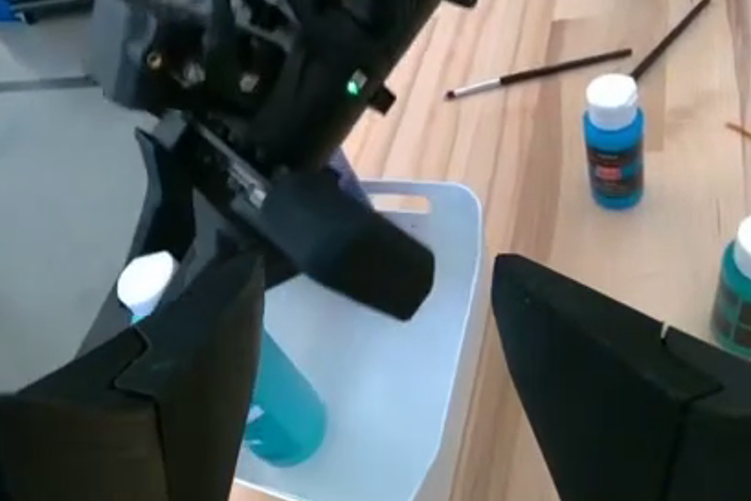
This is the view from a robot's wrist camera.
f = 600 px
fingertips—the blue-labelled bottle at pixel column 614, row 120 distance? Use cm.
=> 28.7
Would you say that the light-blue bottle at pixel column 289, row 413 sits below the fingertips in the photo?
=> yes
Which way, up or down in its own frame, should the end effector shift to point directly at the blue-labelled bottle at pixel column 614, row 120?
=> down
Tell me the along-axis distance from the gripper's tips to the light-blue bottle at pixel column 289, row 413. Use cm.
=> 18.1
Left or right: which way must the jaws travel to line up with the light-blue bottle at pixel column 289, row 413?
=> left
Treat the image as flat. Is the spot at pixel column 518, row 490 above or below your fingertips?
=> below
